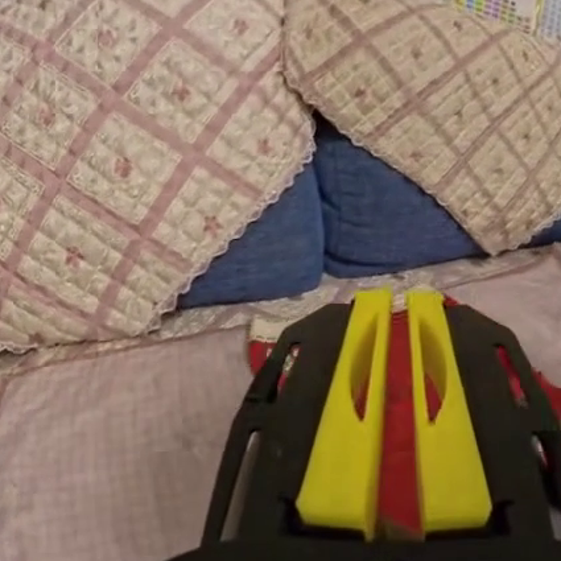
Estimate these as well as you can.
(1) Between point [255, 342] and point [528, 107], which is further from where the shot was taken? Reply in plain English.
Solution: Point [528, 107] is further.
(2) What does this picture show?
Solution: A black and yellow gripper is held over a red item on a pale pink seat, with blue cushions behind it draped in quilted floral covers.
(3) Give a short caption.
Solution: Gripper above red item on covered sofa
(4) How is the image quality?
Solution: Slightly soft, with dim indoor lighting
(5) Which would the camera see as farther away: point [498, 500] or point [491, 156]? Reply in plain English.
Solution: That's point [491, 156].
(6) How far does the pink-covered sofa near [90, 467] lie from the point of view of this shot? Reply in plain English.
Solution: That's 0.454 meters.
